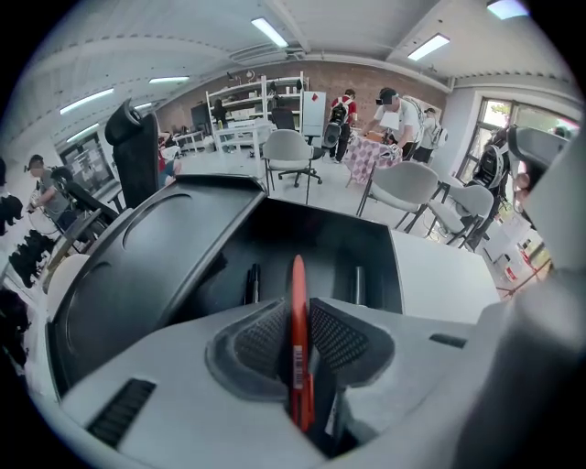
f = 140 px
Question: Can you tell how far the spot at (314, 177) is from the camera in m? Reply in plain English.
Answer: Somewhere near 1.95 metres.

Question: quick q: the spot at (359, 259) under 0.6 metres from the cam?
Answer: yes

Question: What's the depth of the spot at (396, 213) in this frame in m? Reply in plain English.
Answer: Estimated at 1.54 metres.

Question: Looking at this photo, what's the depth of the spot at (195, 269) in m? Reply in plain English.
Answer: It's roughly 0.07 metres from the lens.

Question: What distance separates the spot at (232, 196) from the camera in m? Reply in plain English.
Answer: I'd say 0.12 metres.

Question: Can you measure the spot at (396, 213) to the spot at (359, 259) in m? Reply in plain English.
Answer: Estimated: 1.74 metres.

